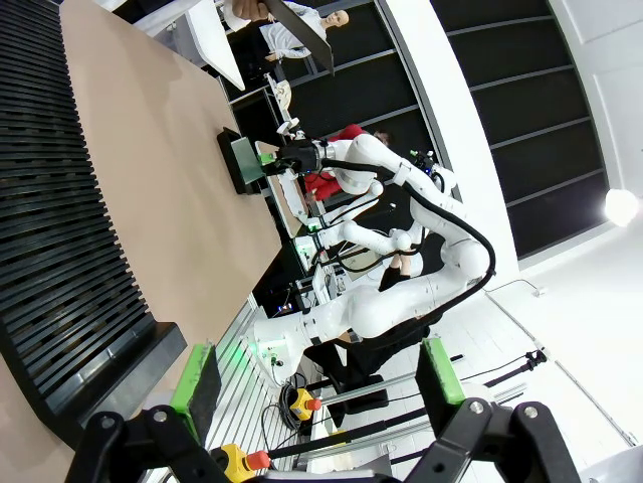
depth check: the surface at [346, 25] vs the surface at [56, 385], which is farther
the surface at [346, 25]
What distance is the surface at [561, 38] from the camera at (cm)? No need to be exact.
about 407 cm
Find the depth of the surface at [606, 120]. Use cm. No need to be exact.
about 402 cm
Looking at this photo, what's the depth of the surface at [562, 187] (cm)? No need to be exact.
about 473 cm
If you measured straight from the surface at [606, 120] to the surface at [455, 396] with a ruler, what would you get (cm)? No need to be exact.
about 608 cm
